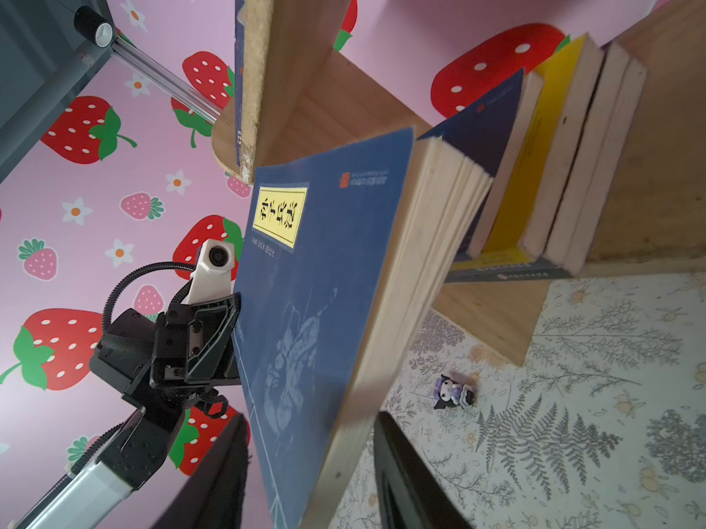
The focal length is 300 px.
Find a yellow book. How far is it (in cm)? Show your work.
Location: (569, 71)
Endpoints: (494, 265), (589, 38)
Apparent size = sqrt((589 - 494)^2 + (265 - 38)^2) = 246 px
Physical size ≈ 14.3 cm
Distance = focal length * physical size / apparent size = 300 * 14.3 / 246 = 17.4 cm
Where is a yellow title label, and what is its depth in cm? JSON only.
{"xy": [281, 201], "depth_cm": 19.0}
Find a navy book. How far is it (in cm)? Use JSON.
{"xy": [325, 201], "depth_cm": 13.0}
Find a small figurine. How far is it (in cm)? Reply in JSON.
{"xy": [453, 395], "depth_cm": 43.8}
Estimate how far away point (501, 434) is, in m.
0.38
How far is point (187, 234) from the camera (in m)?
0.77
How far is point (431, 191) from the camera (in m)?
0.08
